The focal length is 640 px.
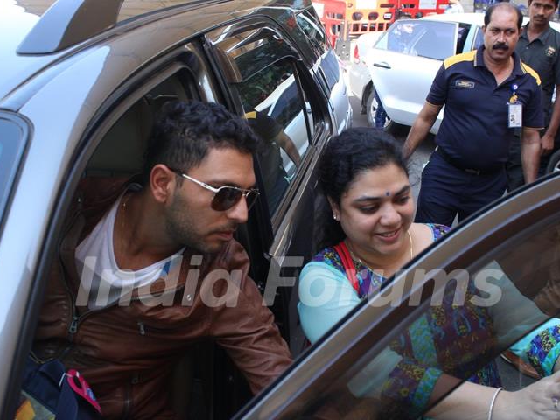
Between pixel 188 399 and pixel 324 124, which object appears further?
pixel 324 124

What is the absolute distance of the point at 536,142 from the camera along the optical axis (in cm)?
346

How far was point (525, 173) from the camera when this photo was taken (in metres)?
3.58

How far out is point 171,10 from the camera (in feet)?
6.68

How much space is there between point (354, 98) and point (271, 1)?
6063mm

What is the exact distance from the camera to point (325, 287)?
5.37ft

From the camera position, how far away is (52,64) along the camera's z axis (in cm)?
137

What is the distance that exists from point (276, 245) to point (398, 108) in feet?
15.6

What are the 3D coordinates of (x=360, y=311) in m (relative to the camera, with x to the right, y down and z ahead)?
(0.13, 0.17, 1.05)

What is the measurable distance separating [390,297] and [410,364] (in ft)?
0.48

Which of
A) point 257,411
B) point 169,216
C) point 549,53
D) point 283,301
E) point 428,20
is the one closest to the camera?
point 257,411

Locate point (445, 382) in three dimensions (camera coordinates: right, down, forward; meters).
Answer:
(0.30, 0.32, 1.16)

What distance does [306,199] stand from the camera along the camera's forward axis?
2.60 m

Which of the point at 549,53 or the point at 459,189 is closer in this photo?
the point at 459,189

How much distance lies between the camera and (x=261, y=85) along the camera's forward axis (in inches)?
95.4

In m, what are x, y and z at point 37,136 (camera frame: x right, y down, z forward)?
(-0.46, -0.14, 1.20)

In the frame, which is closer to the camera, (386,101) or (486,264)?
(486,264)

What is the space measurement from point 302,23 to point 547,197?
97.6 inches

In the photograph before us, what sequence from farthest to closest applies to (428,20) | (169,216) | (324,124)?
(428,20) → (324,124) → (169,216)

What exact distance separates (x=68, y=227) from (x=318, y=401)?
3.21 feet

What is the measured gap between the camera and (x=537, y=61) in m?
4.24

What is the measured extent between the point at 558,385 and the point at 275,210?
52.0 inches

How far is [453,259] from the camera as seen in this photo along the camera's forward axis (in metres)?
1.10
